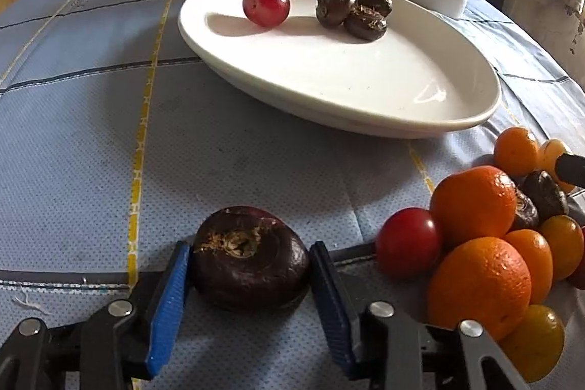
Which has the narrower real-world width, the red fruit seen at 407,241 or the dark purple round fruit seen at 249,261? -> red fruit
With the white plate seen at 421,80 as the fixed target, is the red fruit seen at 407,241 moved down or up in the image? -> up
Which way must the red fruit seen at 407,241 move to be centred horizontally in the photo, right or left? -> left
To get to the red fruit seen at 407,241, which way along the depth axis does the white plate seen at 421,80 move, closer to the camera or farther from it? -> closer
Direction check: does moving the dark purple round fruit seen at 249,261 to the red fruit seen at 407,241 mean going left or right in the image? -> right
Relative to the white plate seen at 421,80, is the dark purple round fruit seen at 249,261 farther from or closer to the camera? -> closer
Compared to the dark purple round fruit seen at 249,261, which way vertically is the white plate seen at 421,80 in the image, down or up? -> up
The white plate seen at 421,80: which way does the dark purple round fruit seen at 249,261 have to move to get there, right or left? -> right
